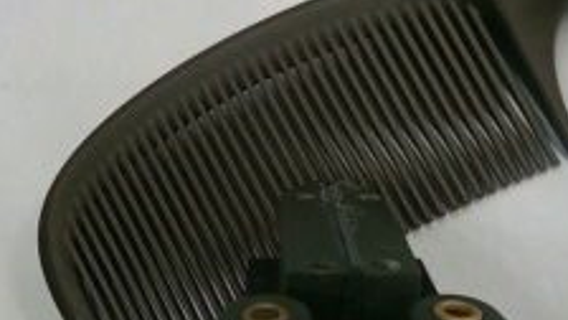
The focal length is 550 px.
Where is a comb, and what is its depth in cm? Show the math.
Pixel: (310, 100)
Edge pixels: (51, 292), (556, 9)
Size in pixels = √((556 − 51)² + (292 − 9)²) = 579 px
True size ≈ 11.4 cm
Depth = focal length × true size ÷ size in pixels = 550 × 11.4 ÷ 579 = 10.8 cm
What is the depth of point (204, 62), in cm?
10.3
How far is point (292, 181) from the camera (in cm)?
10.0
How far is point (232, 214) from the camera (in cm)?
10.1
